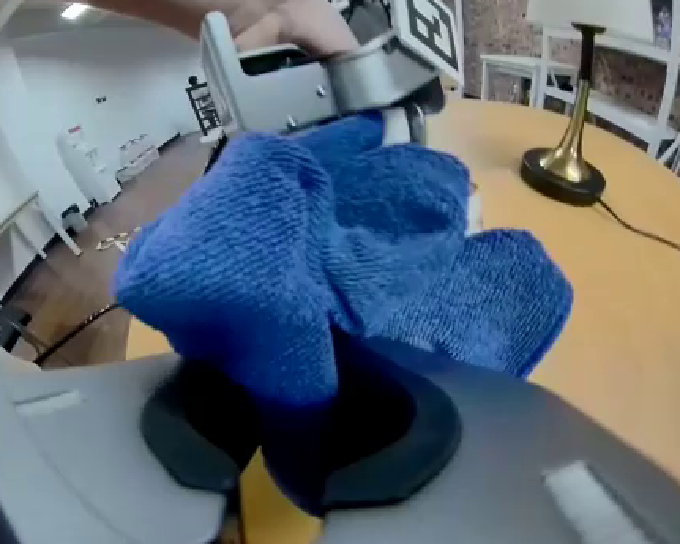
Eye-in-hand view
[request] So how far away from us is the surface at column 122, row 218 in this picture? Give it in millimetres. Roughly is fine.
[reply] Somewhere near 1918mm.
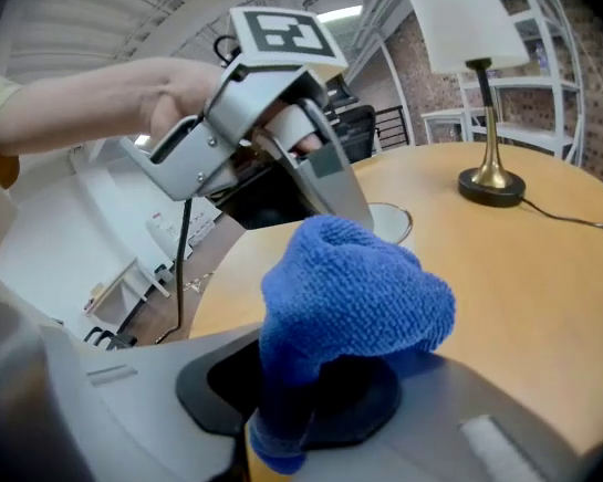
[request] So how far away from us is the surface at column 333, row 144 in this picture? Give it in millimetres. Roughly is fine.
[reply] Somewhere near 89mm.
